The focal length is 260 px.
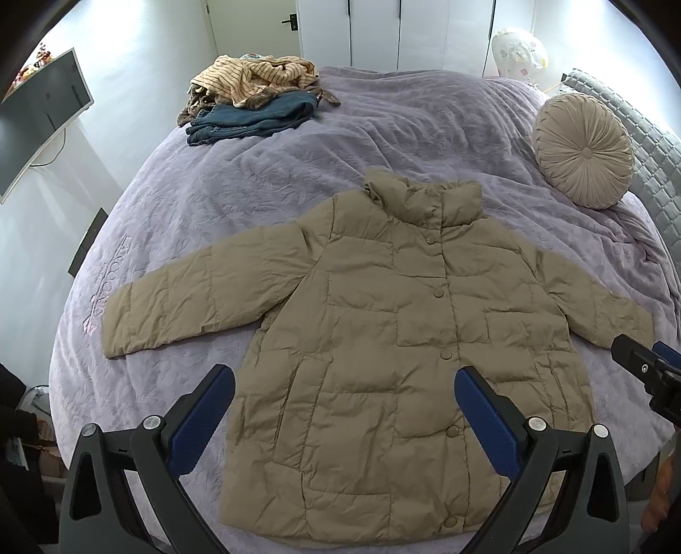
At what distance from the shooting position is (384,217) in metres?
0.461

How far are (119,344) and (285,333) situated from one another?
1.190 feet

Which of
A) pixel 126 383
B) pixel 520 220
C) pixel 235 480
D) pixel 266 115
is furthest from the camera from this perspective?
pixel 266 115

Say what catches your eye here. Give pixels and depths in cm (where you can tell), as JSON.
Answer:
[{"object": "lilac bedspread", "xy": [382, 140], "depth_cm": 62.0}, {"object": "khaki quilted puffer jacket", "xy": [382, 333], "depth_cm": 33.9}, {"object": "monitor", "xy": [38, 110]}]

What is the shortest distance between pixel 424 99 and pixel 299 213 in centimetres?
56.1

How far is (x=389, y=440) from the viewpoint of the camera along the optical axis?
10.22 inches

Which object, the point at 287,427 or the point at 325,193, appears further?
the point at 325,193

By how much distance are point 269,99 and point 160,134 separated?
44.10 inches

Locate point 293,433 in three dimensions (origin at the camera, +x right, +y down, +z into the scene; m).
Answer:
(-0.058, 0.168, 0.276)

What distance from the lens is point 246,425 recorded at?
0.932ft

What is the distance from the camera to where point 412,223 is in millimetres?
451

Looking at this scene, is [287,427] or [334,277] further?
[334,277]

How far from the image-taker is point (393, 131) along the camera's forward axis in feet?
2.036

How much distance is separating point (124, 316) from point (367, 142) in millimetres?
700

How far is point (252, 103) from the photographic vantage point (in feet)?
2.467

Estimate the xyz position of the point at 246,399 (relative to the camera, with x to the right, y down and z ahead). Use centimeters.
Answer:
(-12.6, 14.3, 31.0)

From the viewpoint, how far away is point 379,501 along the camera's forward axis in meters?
0.217

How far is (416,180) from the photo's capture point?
0.594 metres
